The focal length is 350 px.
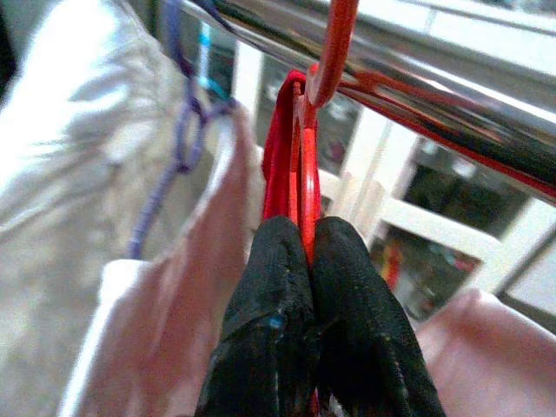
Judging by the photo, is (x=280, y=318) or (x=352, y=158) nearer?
(x=280, y=318)

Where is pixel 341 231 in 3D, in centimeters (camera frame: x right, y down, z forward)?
(1.5, 0.6, 8.0)

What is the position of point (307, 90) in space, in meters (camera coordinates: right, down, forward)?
(0.007, -0.027, 0.083)

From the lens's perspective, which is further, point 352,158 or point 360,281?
point 352,158

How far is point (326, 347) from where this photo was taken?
0.208 feet

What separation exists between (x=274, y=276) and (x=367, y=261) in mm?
21

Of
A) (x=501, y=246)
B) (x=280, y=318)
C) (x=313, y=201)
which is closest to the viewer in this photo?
(x=280, y=318)

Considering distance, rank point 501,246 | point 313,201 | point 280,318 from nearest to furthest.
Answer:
point 280,318
point 313,201
point 501,246

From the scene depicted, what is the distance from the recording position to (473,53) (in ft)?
0.308

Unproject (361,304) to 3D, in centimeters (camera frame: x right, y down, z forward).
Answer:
(1.5, 1.8, 6.2)

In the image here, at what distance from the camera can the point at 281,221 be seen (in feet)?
0.276

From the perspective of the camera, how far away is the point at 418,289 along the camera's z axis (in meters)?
0.958

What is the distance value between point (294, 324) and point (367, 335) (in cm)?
1.2

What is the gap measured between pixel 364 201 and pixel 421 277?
0.286 metres

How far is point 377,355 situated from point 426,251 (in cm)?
91.5

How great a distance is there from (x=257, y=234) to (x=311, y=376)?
3.4 cm

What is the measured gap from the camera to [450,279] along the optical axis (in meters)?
0.899

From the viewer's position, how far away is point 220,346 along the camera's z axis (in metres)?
0.061

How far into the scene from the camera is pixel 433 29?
0.607m

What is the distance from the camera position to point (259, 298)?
6.2 cm

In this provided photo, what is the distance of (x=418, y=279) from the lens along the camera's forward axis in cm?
94.3

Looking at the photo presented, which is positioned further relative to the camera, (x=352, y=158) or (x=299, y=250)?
(x=352, y=158)

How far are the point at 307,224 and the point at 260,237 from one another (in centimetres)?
1.2
